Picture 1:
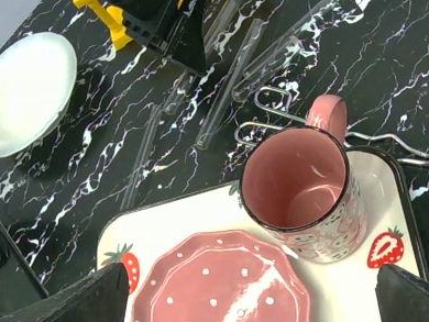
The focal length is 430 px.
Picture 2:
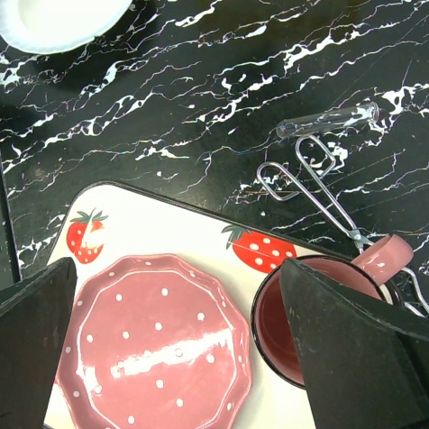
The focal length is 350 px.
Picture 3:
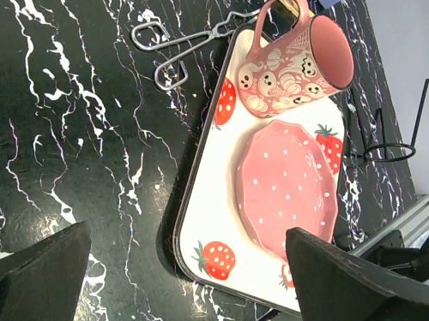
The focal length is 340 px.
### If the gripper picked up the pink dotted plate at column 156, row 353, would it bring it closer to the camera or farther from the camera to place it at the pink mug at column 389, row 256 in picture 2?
Closer.

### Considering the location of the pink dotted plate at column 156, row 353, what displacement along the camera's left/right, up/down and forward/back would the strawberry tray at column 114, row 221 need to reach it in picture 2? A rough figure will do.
Right by 5 centimeters, down by 13 centimeters, back by 5 centimeters.

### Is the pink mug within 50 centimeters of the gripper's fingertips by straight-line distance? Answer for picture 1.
Yes.

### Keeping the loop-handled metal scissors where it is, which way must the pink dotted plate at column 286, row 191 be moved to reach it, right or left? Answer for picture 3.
Left.

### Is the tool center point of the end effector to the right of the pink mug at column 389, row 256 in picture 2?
No.

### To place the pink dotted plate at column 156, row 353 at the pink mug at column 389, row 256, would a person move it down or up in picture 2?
Up.

